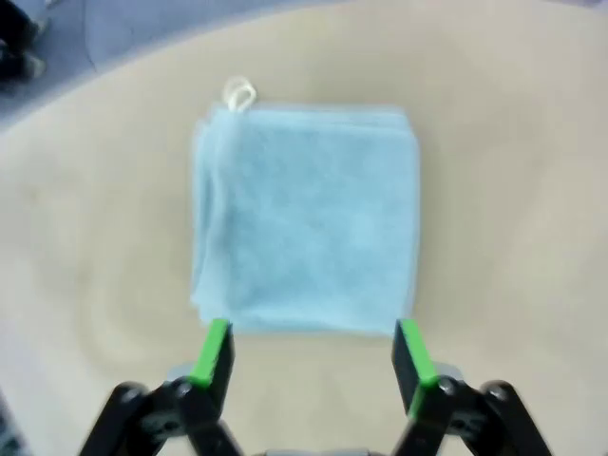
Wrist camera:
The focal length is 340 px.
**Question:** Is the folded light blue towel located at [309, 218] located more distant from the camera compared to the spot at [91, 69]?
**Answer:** Nope.

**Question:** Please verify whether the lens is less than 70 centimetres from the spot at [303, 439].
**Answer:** Yep.

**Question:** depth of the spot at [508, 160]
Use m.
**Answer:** Around 0.251 metres.

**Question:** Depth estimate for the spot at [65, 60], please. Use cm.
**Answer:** The depth is 121.1 centimetres.

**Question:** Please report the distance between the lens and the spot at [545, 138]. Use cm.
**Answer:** Roughly 24.3 centimetres from the viewpoint.

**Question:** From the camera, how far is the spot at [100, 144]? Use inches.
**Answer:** Estimated at 11.5 inches.

